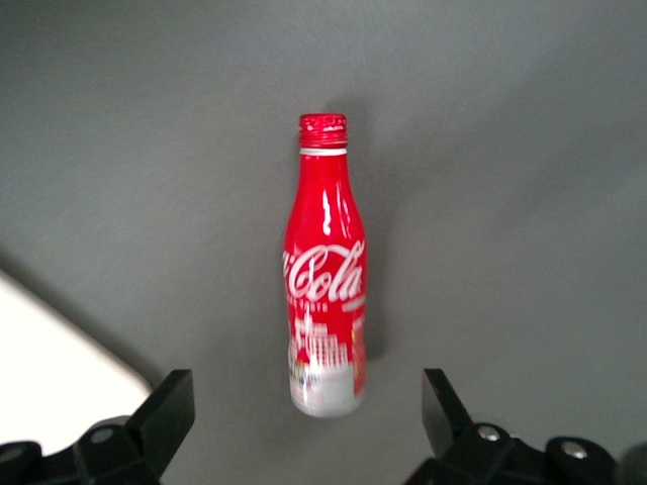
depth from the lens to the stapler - stapler not found
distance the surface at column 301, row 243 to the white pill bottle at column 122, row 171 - not in frame
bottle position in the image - column 326, row 274
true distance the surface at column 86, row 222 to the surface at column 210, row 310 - 10 cm
